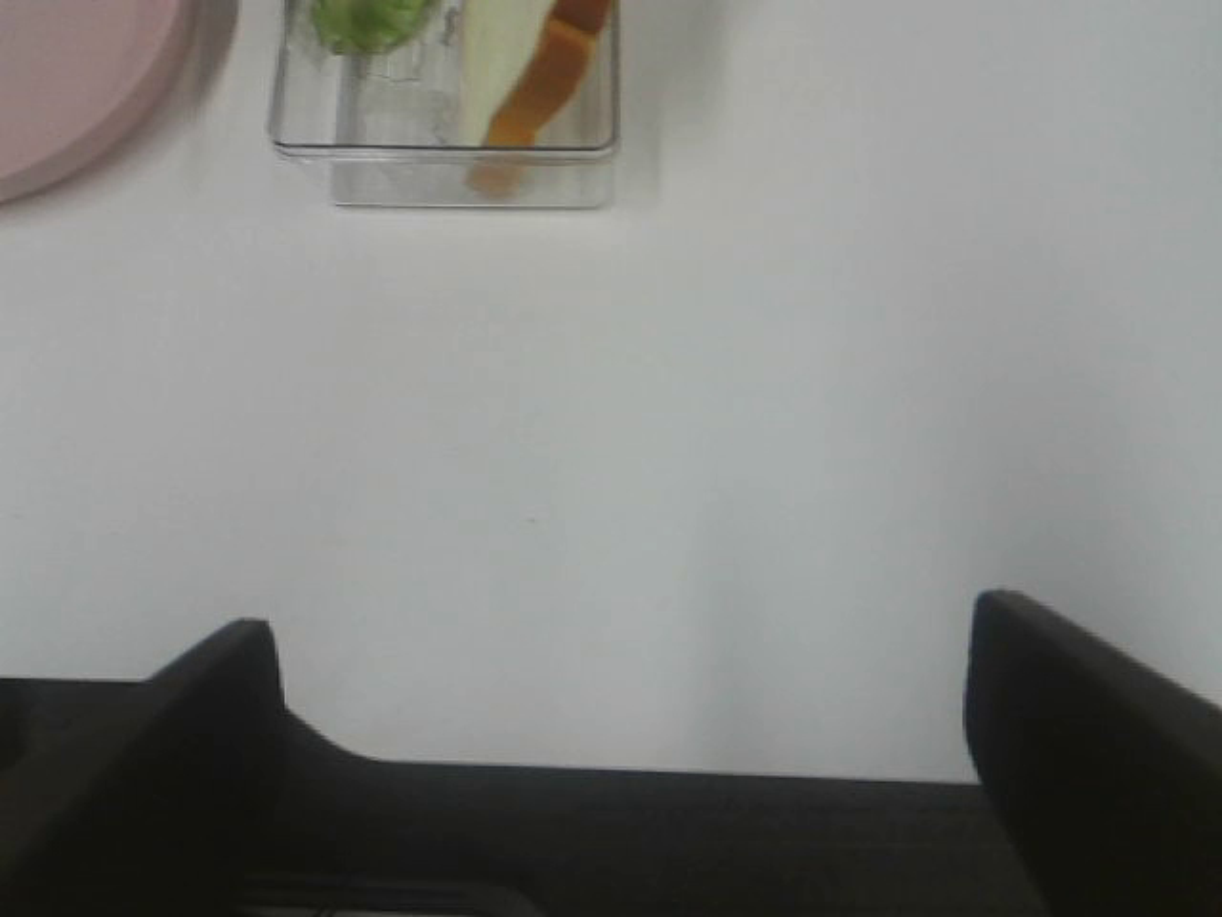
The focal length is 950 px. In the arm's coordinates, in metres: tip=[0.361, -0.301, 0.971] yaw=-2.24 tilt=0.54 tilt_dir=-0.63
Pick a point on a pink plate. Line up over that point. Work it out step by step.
Pink plate: at (86, 65)
Where the gripper would land: (608, 617)
Offset right in the picture ≈ -0.224 m
Offset up in the picture ≈ 0.232 m
Picture right, in the arm's axes = (cos(yaw), sin(yaw)) = (cos(-2.24), sin(-2.24)) = (-0.620, -0.784)
Picture up, in the arm's axes = (-sin(yaw), cos(yaw)) = (0.784, -0.620)
Move = offset right × picture right + offset up × picture up = -0.224 × (-0.620, -0.784) + 0.232 × (0.784, -0.620) = (0.321, 0.032) m
New position = tip + move = (0.361, -0.301) + (0.321, 0.032) = (0.682, -0.269) m
Length of the move = √(0.321² + 0.032²) = 0.323 m
Lined up to begin with (within 0.02 m)? 0.323 ≥ 0.02, so no
